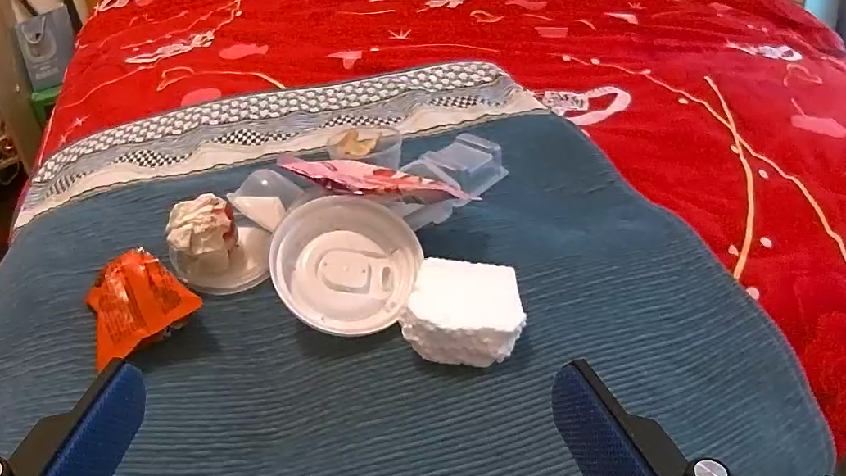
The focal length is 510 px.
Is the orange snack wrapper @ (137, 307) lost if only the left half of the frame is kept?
No
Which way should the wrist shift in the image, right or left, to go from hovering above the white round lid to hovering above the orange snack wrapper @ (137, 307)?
Left
